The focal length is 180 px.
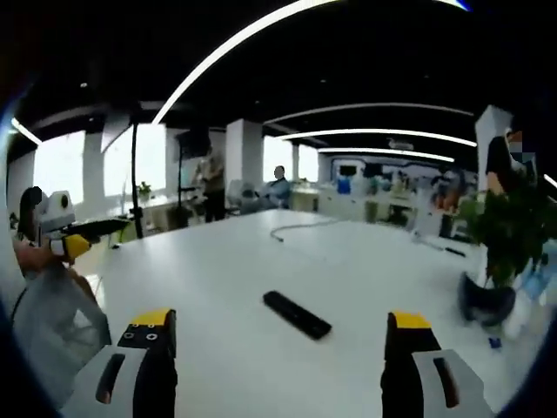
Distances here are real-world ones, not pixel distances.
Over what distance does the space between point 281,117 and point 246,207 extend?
2376 mm

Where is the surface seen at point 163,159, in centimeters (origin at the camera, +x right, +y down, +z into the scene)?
(-242.0, -134.8, 310.2)

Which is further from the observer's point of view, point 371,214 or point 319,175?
point 319,175

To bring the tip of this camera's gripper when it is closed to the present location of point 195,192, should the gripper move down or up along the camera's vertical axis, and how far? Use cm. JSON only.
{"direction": "up", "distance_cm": 48.2}

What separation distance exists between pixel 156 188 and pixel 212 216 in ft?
5.825

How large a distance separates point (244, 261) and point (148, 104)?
11.687 ft

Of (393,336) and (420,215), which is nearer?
(393,336)

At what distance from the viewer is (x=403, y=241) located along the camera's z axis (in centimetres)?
68.7

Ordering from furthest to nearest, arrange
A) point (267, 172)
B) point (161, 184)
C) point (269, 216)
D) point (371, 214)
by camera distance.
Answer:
point (267, 172)
point (161, 184)
point (371, 214)
point (269, 216)

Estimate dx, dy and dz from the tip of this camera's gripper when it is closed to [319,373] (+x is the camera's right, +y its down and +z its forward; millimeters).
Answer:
(43, 145, 57)

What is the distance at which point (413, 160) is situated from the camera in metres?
3.935

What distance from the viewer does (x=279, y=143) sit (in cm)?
493.9

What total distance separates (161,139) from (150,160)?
509mm

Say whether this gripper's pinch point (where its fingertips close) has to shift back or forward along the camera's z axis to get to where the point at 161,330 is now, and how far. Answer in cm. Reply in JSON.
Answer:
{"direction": "back", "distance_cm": 6.4}

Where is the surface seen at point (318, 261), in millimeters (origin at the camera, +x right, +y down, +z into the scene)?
(117, 110, 532)

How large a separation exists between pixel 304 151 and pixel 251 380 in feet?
18.106

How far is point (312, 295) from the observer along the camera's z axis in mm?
370

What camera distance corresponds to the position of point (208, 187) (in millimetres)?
2409

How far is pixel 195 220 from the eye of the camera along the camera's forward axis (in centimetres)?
225.7

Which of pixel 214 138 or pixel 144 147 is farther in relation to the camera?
pixel 214 138

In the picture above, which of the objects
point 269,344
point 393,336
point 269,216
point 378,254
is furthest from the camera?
point 269,216

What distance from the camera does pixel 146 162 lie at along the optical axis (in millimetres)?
2819

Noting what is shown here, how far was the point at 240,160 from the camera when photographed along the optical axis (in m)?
3.730

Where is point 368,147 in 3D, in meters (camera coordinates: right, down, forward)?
(2.605, -2.259, 4.613)

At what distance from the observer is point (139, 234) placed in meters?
0.786

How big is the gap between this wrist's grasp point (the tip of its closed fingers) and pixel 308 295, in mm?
265

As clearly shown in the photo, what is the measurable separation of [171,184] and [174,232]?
3234mm
